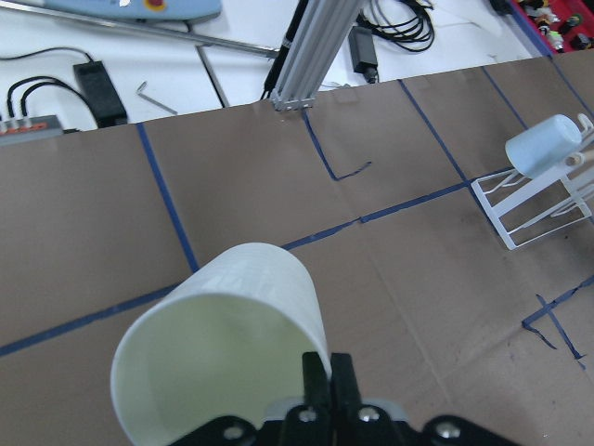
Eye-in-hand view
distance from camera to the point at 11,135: 55 centimeters
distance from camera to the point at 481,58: 107 centimeters
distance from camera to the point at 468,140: 80 centimeters
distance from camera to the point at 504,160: 81 centimeters
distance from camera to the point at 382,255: 63 centimeters
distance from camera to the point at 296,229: 60 centimeters
